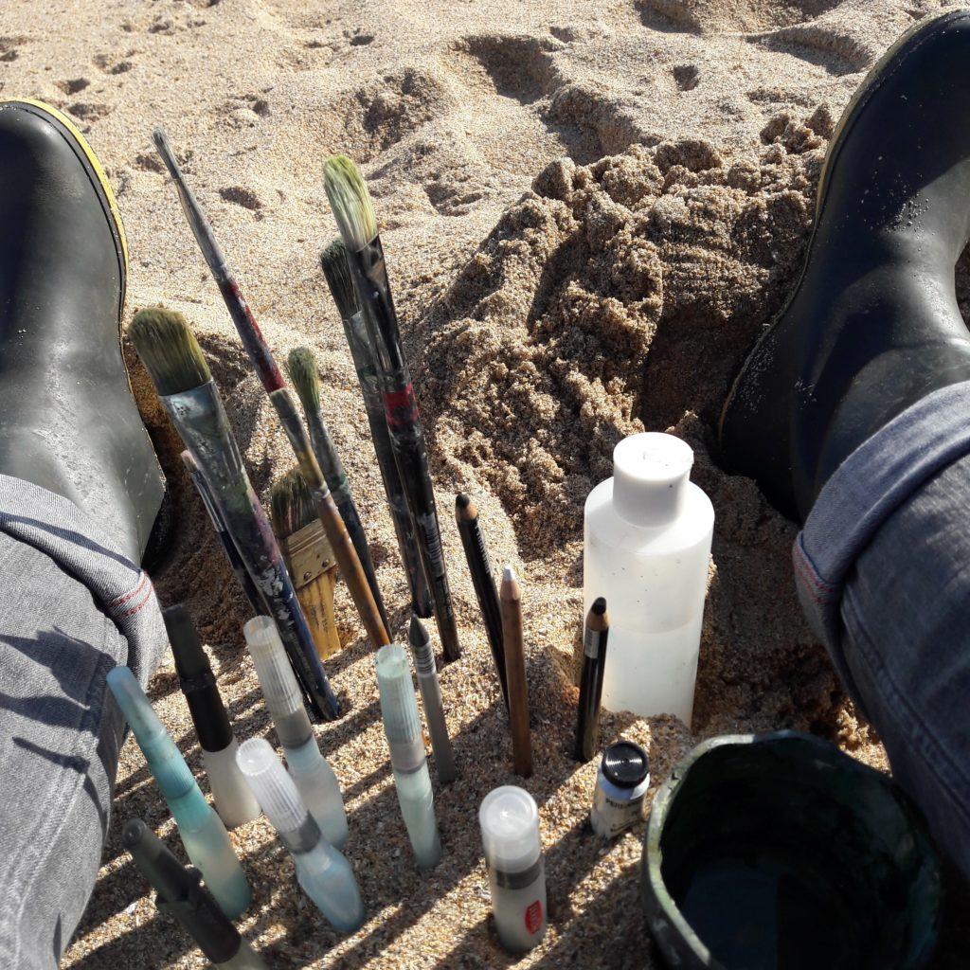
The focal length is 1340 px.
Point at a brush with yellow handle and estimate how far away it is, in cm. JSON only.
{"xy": [307, 558], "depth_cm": 68.2}
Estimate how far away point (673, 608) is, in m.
0.65
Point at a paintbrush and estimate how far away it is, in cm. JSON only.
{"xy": [279, 400], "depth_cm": 58.1}
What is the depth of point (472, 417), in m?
0.87
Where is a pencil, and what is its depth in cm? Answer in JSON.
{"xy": [515, 673], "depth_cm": 59.5}
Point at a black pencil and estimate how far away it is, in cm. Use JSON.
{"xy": [482, 582], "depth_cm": 61.3}
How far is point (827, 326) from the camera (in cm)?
84.8
